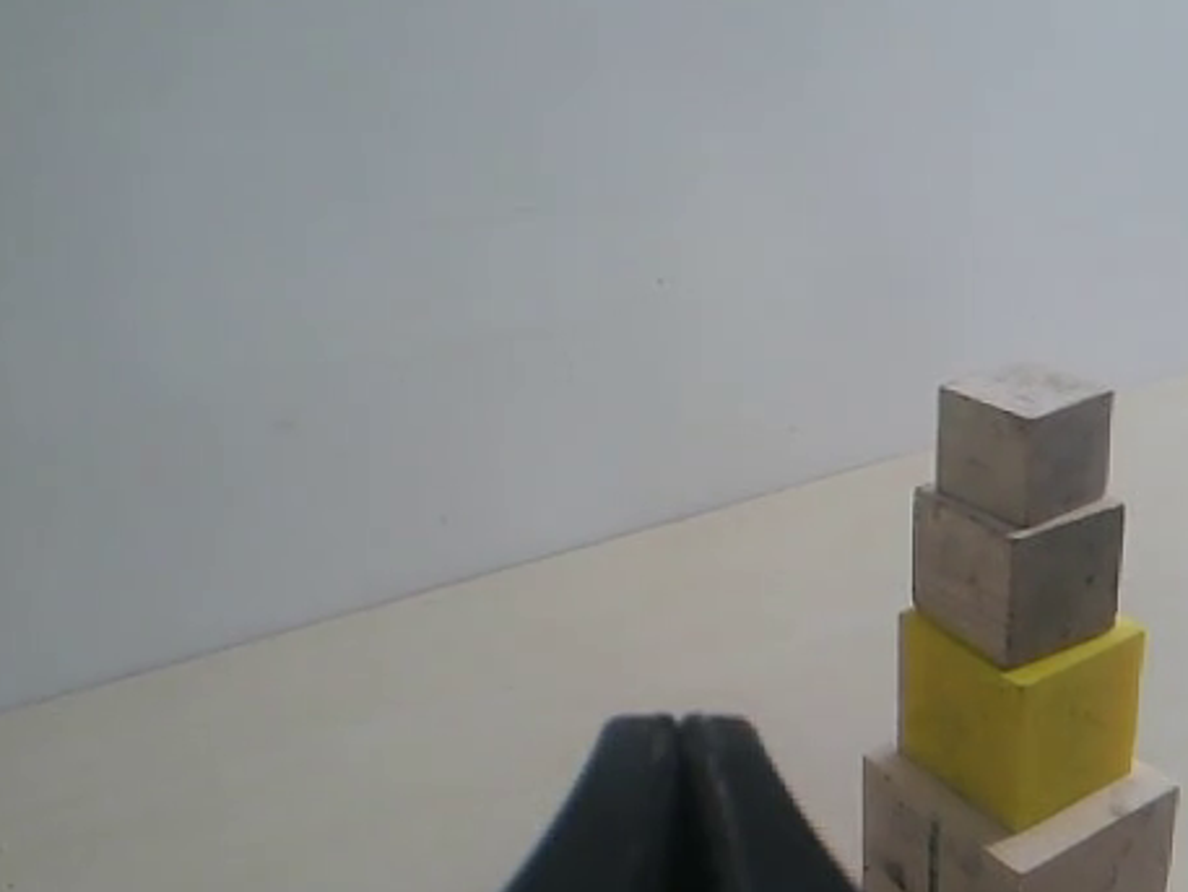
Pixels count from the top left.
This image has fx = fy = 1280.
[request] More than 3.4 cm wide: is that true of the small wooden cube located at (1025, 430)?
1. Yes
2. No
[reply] 1. Yes
